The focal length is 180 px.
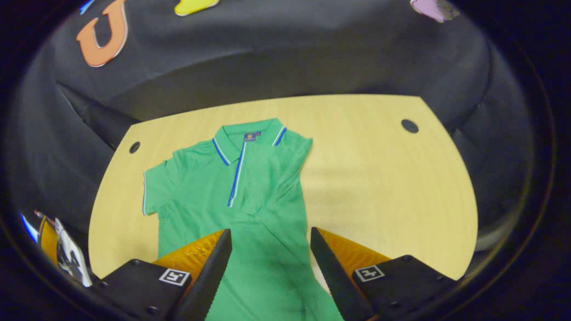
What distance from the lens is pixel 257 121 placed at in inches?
17.11

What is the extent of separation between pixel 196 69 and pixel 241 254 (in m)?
0.49

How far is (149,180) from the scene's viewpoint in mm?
346

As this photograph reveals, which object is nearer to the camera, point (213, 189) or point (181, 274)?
point (181, 274)

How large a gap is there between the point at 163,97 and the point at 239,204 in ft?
1.49

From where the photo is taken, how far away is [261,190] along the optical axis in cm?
30.5

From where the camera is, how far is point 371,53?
1.086 feet

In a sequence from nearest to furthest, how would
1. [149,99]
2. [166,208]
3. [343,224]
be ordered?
[343,224], [166,208], [149,99]

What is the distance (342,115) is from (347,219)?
0.28m

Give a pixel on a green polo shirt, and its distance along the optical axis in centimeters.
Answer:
(241,195), 29.9 centimeters

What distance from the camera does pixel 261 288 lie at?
0.670 ft

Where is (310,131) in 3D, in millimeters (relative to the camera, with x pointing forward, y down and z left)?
(396, -75, -59)

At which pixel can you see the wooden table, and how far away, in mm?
[378,184], 300 mm

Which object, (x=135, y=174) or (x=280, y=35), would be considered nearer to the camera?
(x=280, y=35)

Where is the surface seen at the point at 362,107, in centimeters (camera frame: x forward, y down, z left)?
(43.1, -16.0, -21.5)

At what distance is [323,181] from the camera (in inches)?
12.47

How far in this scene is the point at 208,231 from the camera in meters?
0.26

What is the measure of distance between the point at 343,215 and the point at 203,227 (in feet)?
0.80

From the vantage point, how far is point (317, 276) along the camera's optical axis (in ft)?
0.70
